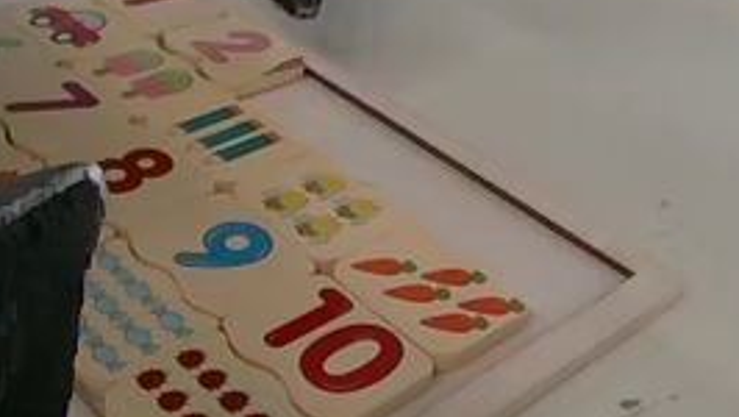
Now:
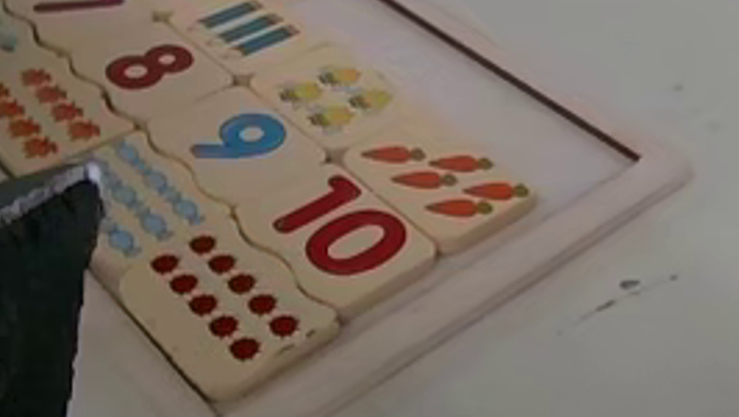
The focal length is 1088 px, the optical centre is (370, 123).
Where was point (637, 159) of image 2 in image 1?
[631, 276]
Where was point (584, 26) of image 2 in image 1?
[566, 139]
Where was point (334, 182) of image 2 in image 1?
[325, 294]
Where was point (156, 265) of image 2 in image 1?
[143, 381]
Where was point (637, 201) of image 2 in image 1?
[634, 318]
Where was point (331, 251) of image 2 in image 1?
[326, 367]
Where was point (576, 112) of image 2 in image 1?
[565, 225]
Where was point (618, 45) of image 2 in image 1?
[601, 159]
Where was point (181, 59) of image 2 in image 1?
[161, 164]
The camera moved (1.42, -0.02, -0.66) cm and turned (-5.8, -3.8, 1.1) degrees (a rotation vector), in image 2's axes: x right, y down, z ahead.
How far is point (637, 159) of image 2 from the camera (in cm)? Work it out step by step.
Same point in image 1: (631, 276)
Lens distortion: small
Corrected for the turn = (631, 276) rotated by (5.8, 3.8, -1.1) degrees = (708, 161)
Shift in x = 708 - 637 = 71 px
Pixels from centre = 708 - 370 = 338 px
Depth = (focal length × move right - pixels from centre × move ahead) / shift = (1088 × 1.42 - 338 × (-0.66)) / 71 = (1544.96 - (-223.08)) / 71 = 1768.04 / 71 = 24.9 cm
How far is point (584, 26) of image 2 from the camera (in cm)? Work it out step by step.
Same point in image 1: (566, 139)
Lens distortion: small
Corrected for the turn = (566, 139) rotated by (5.8, 3.8, -1.1) degrees = (642, 23)
Shift in x = 642 - 584 = 58 px
Pixels from centre = 642 - 370 = 272 px
Depth = (focal length × move right - pixels from centre × move ahead) / shift = (1088 × 1.42 - 272 × (-0.66)) / 58 = (1544.96 - (-179.52)) / 58 = 1724.48 / 58 = 29.7 cm
